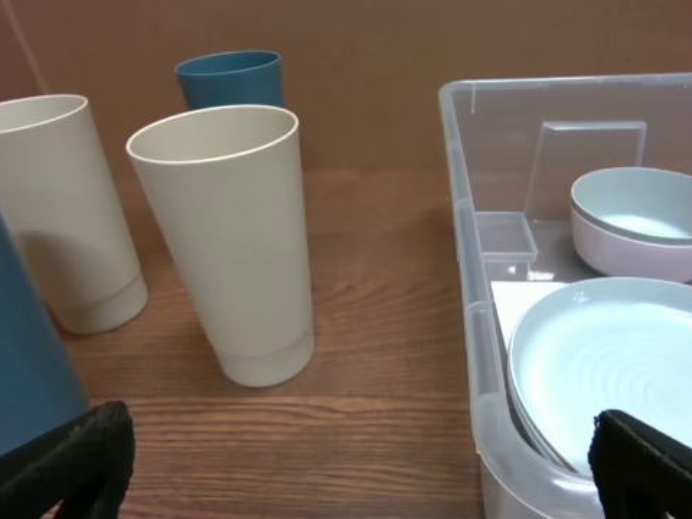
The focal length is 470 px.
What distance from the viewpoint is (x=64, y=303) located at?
0.362m

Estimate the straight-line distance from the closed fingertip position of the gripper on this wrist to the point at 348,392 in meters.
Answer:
0.219

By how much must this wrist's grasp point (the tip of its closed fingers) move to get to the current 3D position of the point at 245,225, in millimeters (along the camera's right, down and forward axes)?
(-54, -51, 146)

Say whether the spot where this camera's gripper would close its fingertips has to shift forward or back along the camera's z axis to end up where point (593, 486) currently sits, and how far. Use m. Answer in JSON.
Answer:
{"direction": "forward", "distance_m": 0.018}

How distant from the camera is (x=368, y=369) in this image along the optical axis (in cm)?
32.3

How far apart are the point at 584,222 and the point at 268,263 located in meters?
0.255

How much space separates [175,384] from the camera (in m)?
0.329

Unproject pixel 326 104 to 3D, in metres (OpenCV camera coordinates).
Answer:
(-0.023, -0.188, 0.571)

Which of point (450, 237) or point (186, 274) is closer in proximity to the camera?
point (186, 274)

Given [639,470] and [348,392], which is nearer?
[639,470]

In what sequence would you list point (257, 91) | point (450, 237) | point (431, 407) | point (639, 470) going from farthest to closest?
1. point (450, 237)
2. point (257, 91)
3. point (431, 407)
4. point (639, 470)

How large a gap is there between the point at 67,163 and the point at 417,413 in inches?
10.80

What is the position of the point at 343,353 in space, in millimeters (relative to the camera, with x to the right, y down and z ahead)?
(-1, 68, 337)

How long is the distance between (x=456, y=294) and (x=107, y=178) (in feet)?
0.916

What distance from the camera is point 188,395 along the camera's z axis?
319 millimetres

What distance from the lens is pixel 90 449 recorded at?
0.268 feet

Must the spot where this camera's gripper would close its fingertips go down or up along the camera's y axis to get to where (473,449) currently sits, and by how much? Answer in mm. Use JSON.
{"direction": "down", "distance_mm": 75}

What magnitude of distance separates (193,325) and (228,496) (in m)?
0.156

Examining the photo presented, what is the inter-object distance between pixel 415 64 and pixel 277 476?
1.497 ft

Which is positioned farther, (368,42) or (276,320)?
(368,42)

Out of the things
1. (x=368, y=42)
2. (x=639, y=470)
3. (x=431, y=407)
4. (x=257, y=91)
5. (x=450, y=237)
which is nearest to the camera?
(x=639, y=470)

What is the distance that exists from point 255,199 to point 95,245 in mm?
174

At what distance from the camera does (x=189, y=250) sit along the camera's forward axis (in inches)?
9.93

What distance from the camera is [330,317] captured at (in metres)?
0.372

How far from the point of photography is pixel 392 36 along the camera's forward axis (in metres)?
0.521

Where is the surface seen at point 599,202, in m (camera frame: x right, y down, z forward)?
(0.222, -0.050, 0.400)

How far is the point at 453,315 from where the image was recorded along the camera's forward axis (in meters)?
0.360
